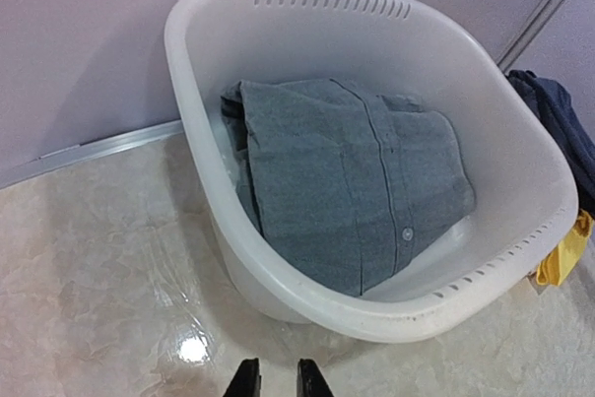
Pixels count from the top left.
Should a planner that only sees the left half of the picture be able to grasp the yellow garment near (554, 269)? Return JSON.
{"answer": "no"}

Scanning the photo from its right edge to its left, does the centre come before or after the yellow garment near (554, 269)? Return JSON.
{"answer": "after"}

